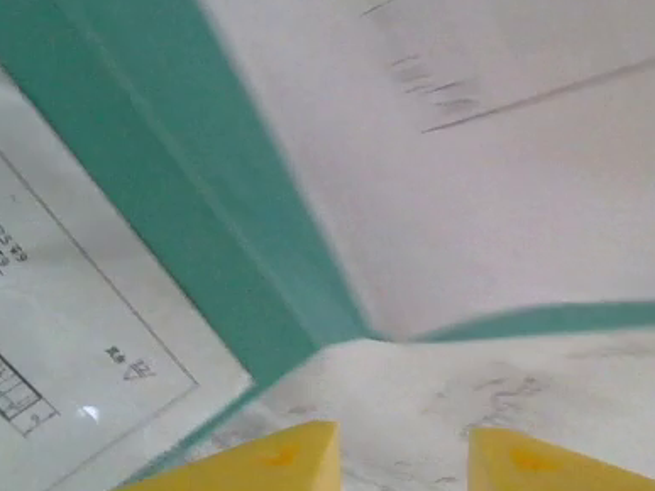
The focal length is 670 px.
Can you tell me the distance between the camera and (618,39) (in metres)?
0.088

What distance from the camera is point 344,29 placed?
11.4cm

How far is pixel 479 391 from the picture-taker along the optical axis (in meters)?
0.162

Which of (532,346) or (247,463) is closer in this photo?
(247,463)

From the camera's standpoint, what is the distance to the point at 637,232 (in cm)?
10.6

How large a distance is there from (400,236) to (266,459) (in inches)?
2.73

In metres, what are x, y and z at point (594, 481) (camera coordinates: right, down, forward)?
(0.029, 0.026, 0.072)

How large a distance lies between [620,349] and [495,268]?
2.9 centimetres

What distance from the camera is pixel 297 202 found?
6.07 inches

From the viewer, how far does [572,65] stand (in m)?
0.094

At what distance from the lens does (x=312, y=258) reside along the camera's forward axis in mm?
164

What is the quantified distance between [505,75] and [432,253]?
0.047 metres

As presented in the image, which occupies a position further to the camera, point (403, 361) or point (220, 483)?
point (403, 361)

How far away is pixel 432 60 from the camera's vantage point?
0.108m

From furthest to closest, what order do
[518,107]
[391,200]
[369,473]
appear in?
1. [369,473]
2. [391,200]
3. [518,107]

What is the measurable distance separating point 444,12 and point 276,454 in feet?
0.225

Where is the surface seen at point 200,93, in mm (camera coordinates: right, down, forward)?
(-28, -33, 148)

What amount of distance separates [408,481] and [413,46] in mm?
150

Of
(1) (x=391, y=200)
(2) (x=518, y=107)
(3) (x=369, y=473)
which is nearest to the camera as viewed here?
(2) (x=518, y=107)

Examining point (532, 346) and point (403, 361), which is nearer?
point (532, 346)

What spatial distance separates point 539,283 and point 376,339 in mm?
56

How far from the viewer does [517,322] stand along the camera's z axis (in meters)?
0.138

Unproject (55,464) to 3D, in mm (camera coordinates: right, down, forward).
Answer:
(-69, 55, 181)
